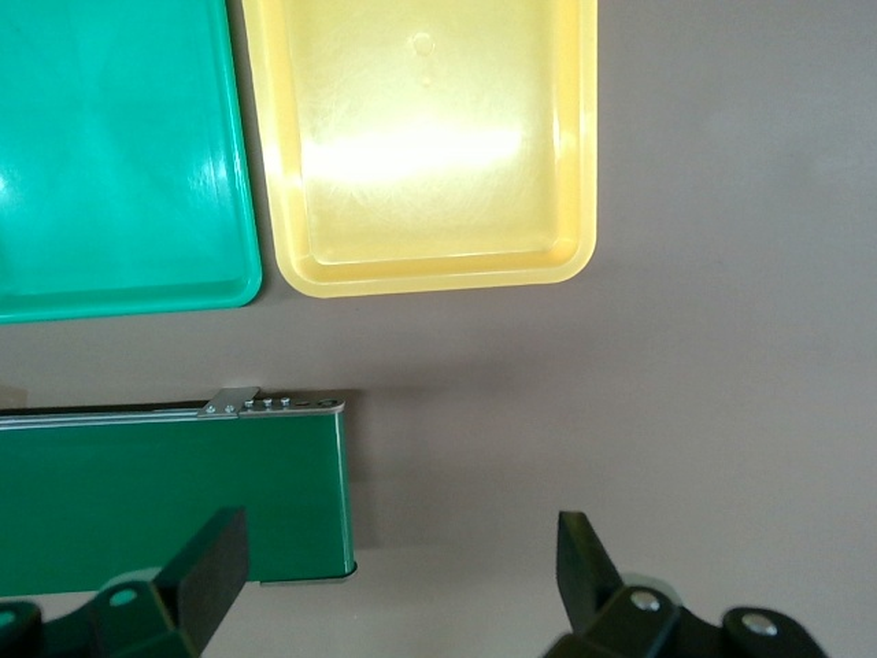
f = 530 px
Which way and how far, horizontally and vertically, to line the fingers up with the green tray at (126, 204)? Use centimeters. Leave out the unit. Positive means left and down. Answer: (+25.1, -13.3)
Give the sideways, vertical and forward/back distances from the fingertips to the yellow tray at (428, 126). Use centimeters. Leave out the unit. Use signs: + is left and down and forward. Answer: (-0.2, -19.6, +29.9)
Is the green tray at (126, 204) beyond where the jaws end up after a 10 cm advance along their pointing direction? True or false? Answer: True
